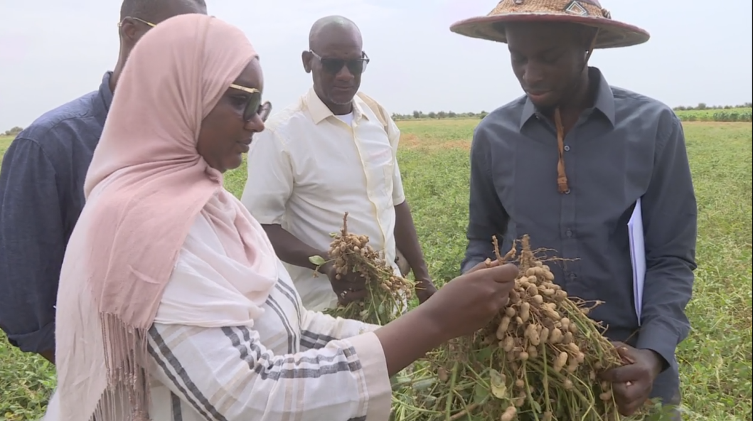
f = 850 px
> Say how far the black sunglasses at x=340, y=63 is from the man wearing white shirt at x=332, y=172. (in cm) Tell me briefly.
Looks like 34 centimetres.
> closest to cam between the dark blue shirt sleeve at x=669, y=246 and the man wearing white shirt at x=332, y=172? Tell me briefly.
Closer: the dark blue shirt sleeve
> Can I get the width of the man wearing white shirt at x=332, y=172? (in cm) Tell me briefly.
Best guess: 43 centimetres.
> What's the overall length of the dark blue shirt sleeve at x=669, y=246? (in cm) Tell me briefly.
Approximately 51 centimetres.
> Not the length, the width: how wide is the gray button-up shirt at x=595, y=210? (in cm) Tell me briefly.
53 centimetres or so.
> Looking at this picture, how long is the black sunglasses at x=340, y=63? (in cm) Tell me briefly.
Looks like 18 centimetres.
